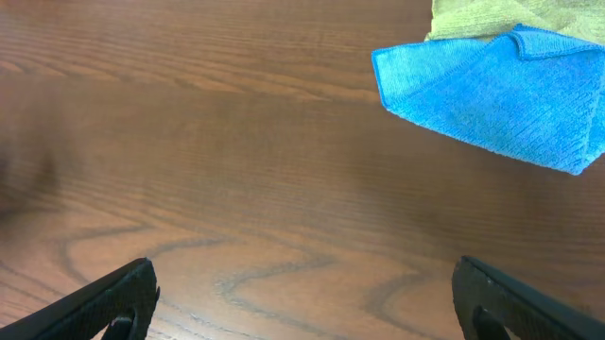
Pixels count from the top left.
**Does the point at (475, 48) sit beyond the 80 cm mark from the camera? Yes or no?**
No

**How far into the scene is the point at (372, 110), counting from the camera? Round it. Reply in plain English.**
35 cm.

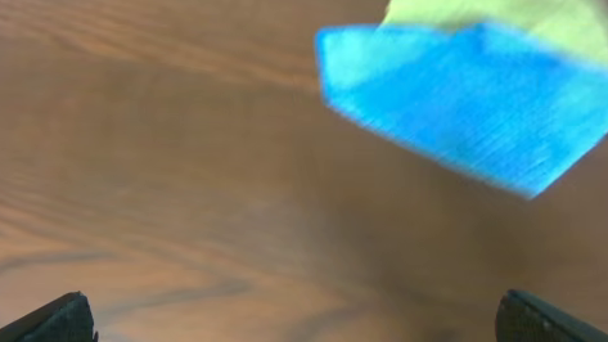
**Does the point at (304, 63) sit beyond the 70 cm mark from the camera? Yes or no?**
No

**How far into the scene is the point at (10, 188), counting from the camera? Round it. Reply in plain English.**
32 cm.

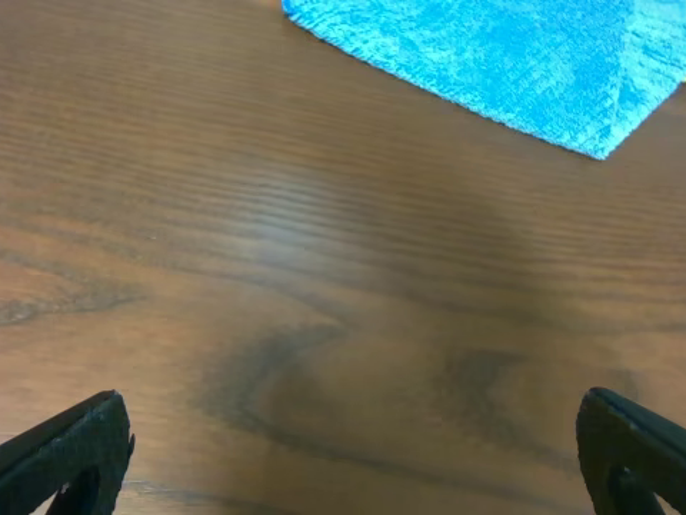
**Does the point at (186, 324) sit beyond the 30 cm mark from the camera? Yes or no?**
No

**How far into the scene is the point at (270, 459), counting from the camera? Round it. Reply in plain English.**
16 cm.

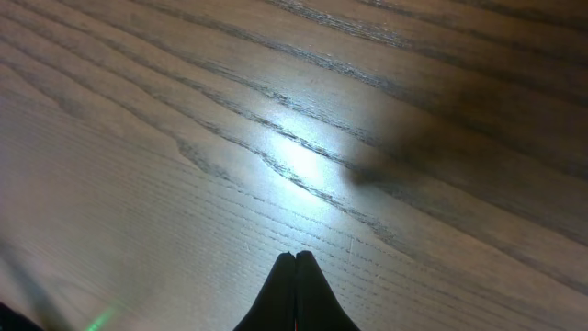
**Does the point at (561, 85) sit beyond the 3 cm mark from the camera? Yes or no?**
Yes

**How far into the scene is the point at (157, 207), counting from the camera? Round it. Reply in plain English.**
16 cm.

